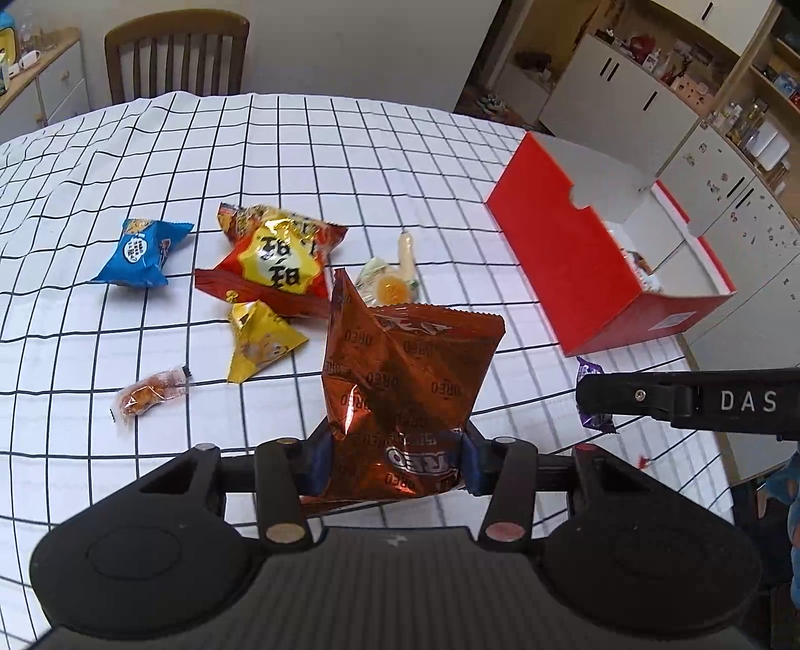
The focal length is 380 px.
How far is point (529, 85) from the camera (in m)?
2.172
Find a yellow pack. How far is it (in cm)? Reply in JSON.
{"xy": [260, 340], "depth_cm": 21.7}
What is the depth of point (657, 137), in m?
1.421
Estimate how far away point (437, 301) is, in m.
0.310
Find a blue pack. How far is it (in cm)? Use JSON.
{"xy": [140, 253], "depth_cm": 21.3}
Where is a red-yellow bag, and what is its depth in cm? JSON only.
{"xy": [278, 258], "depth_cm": 22.0}
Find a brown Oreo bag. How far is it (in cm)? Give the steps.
Location: (408, 390)
Edge pixels: (393, 499), (419, 304)
Apparent size = sqrt((419 - 393)**2 + (499 - 304)**2) = 197 px
Actual size ~ 7.1 cm
Distance = focal length * actual size / apparent size = 380 * 7.1 / 197 = 13.7 cm
